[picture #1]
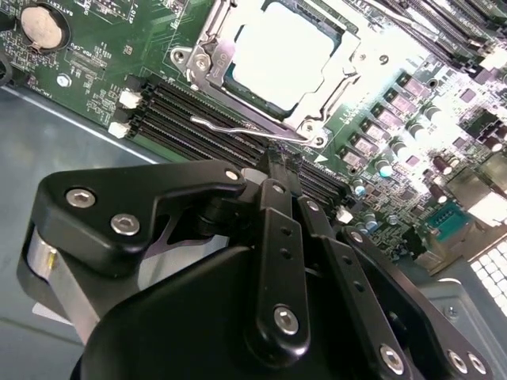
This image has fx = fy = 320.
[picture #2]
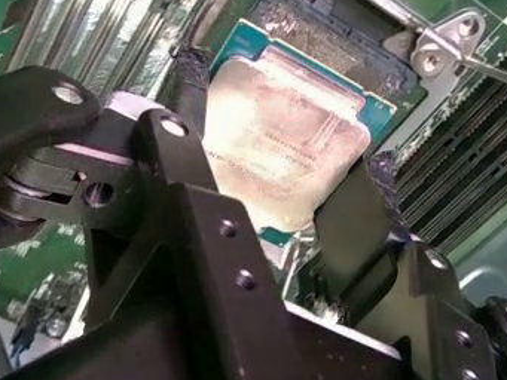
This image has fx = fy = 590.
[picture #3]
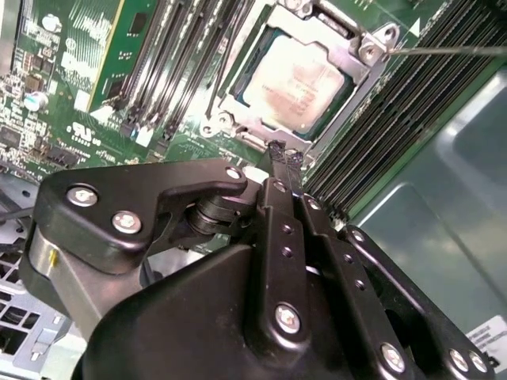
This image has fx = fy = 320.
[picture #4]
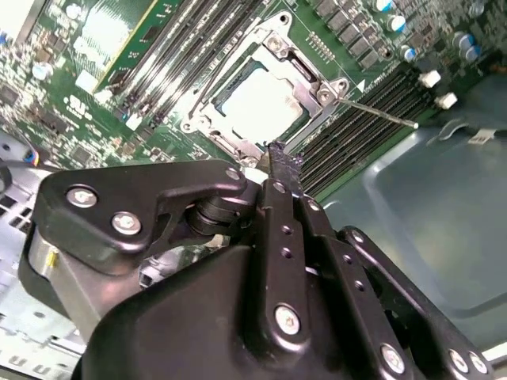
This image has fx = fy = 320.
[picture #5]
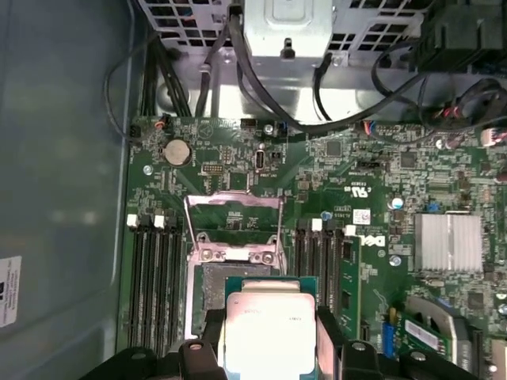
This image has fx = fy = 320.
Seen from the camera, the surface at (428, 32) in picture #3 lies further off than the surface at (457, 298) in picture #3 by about 2.1 centimeters.
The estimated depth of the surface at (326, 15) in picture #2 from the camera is 16.1 centimeters.
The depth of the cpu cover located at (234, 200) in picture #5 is 23.8 centimeters.
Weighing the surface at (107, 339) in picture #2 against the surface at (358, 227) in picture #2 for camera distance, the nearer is the surface at (107, 339) in picture #2.
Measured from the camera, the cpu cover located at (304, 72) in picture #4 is 19.8 centimeters away.
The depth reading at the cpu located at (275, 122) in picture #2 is 14.2 centimeters.
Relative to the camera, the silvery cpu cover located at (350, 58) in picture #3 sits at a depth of 15.8 centimeters.
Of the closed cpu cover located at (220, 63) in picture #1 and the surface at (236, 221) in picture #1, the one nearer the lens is the surface at (236, 221) in picture #1.
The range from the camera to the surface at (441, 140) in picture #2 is 18.6 centimeters.
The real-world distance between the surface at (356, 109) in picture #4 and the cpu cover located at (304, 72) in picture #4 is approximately 4.5 centimeters.
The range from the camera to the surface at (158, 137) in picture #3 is 17.3 centimeters.
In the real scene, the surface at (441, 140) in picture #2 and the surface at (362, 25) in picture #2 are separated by 4.7 centimeters, point to point.
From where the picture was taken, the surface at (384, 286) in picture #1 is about 10.1 centimeters away.
